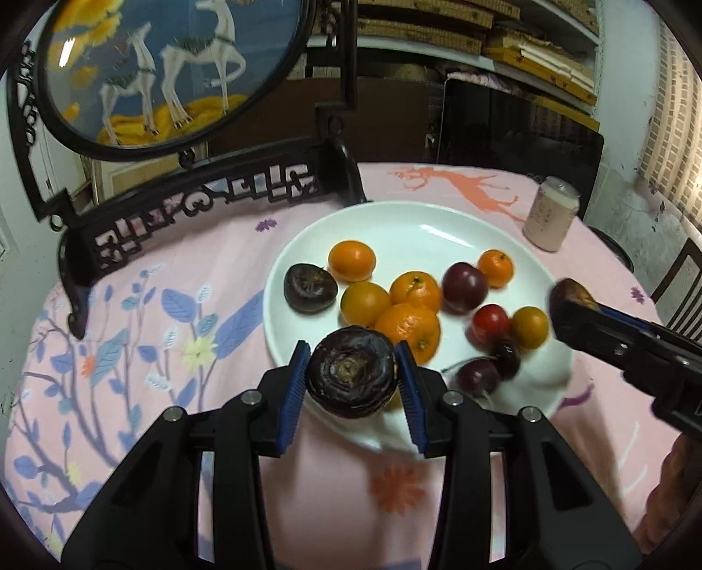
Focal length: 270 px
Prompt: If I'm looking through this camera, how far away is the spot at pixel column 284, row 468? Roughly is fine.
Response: 5 inches.

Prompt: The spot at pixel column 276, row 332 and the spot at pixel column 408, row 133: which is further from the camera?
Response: The spot at pixel column 408, row 133.

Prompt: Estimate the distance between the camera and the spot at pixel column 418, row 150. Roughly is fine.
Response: 38 inches.

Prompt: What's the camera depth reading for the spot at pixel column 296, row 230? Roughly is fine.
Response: 12 inches.

